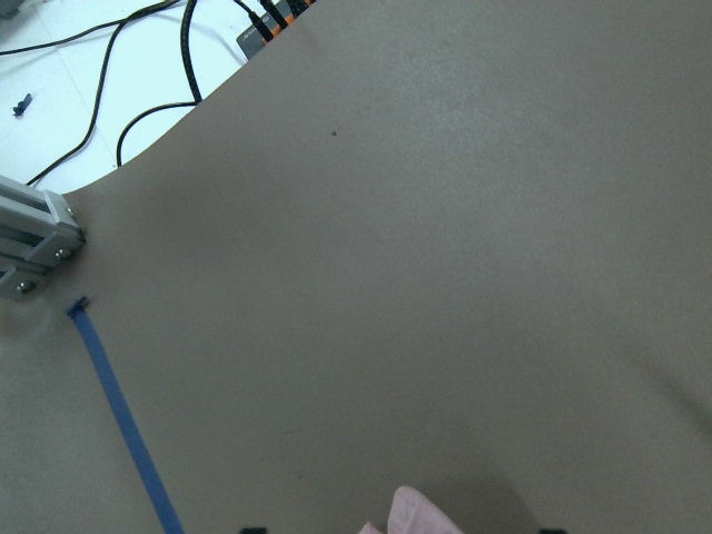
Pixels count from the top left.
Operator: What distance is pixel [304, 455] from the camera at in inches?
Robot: 9.8
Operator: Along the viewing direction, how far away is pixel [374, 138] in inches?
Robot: 10.9
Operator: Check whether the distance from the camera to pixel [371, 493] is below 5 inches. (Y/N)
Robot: N.
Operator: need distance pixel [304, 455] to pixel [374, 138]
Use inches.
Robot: 6.5
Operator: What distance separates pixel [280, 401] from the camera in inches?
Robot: 10.2
